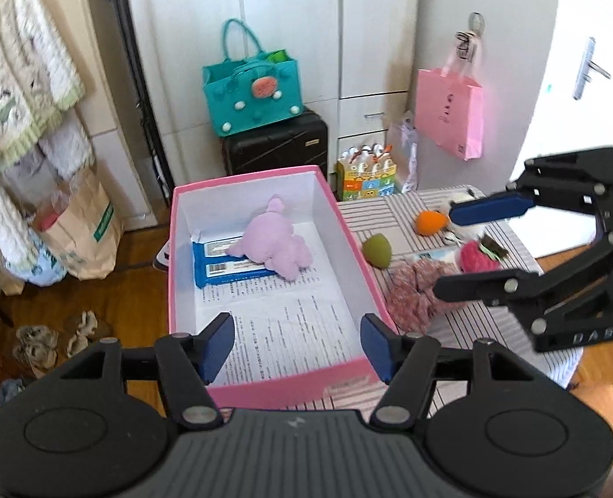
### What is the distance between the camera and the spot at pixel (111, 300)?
about 111.4 centimeters

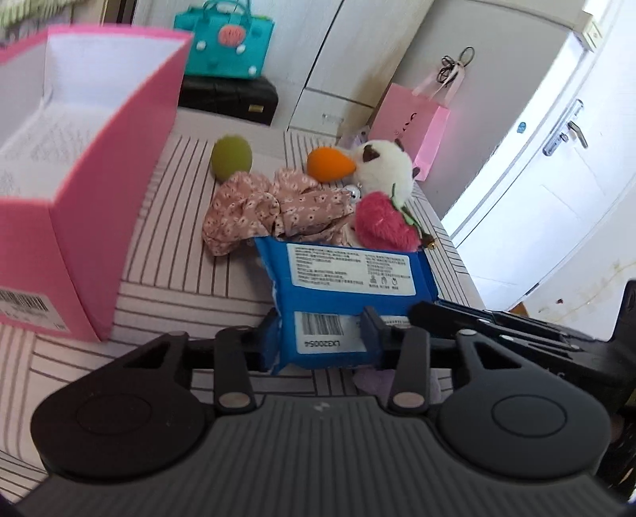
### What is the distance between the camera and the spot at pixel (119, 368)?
about 5.9 centimeters

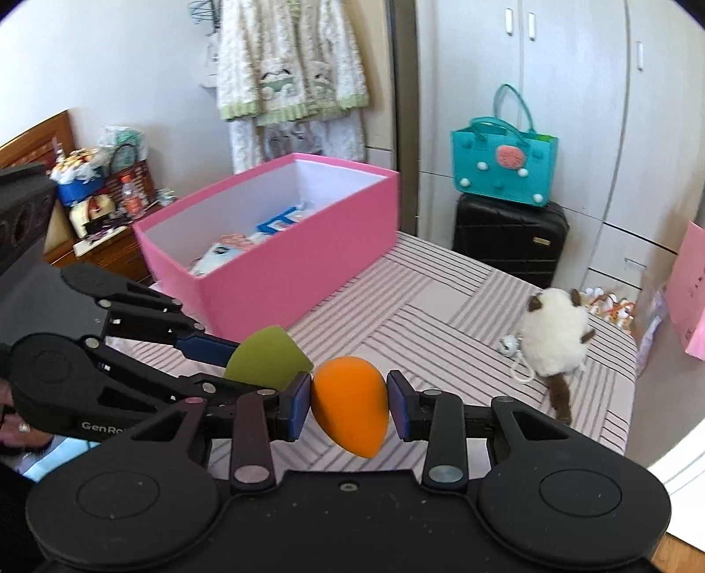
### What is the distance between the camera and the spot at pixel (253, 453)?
about 7.0 centimeters

